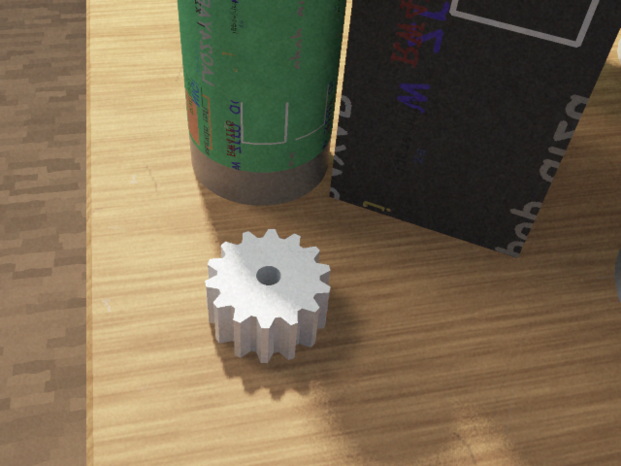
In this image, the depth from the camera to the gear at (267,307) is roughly 179 mm.
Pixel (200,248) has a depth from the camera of 213 mm.
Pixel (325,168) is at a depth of 236 mm.
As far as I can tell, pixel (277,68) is 188 mm from the camera.
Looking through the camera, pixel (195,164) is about 230 mm away.
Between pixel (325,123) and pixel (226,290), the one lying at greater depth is pixel (325,123).
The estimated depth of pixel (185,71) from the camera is 205 mm.
